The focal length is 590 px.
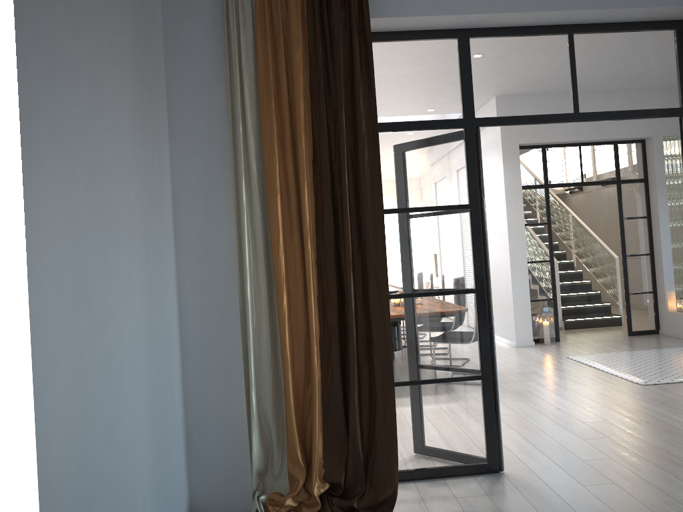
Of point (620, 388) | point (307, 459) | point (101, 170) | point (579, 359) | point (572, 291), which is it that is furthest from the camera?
point (572, 291)

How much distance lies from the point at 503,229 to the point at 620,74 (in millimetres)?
4477

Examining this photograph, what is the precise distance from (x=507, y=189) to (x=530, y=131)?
843mm

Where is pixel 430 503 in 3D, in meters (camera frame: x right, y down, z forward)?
(0.48, 1.42, 3.19)

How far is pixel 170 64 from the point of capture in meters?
3.29

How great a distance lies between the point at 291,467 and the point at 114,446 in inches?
50.0

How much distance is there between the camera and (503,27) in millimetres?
3631

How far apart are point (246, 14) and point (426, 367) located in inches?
89.9

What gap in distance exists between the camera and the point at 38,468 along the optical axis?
58.7 inches

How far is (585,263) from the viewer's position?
1022cm

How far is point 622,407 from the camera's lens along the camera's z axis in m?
4.77

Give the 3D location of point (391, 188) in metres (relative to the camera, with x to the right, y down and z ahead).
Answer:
(0.30, -0.32, 3.57)

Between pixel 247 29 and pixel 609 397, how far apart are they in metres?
4.18

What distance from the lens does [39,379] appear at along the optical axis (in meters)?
1.53

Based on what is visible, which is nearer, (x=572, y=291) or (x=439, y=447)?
(x=439, y=447)

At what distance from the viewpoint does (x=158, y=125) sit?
304 cm

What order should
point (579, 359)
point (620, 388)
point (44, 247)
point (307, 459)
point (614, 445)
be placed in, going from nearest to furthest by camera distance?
point (44, 247) → point (307, 459) → point (614, 445) → point (620, 388) → point (579, 359)

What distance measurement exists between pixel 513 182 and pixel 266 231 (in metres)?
5.43

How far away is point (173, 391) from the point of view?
118 inches

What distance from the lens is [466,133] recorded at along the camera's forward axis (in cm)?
360

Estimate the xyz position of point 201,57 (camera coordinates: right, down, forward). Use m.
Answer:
(-0.78, -1.02, 3.30)

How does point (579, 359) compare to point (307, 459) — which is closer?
point (307, 459)

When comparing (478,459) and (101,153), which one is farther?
(478,459)
